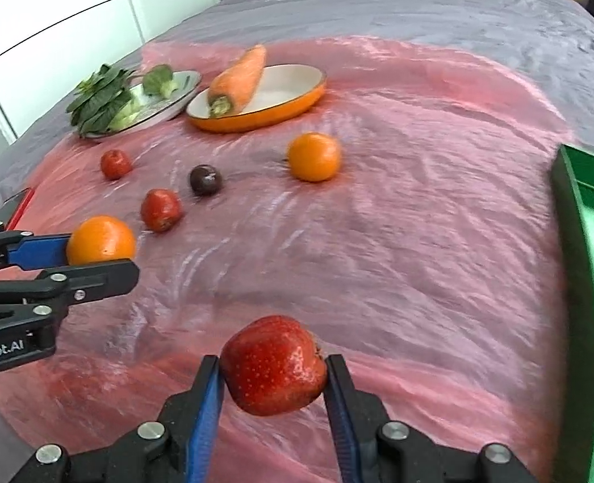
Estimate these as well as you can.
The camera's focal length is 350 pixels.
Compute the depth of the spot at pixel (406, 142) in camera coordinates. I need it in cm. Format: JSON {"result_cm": 28.0}
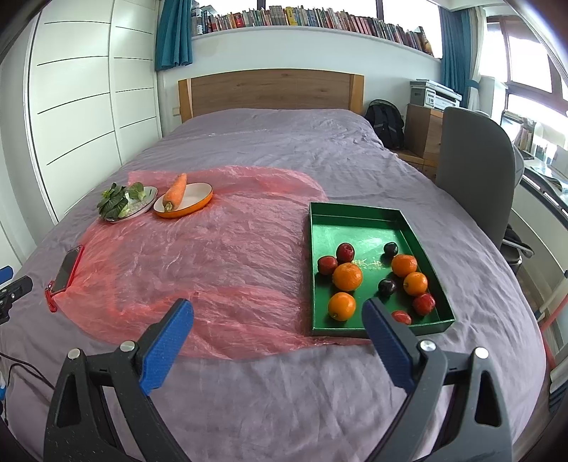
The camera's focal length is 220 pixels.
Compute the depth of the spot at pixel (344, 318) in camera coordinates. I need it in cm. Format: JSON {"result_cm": 26.2}
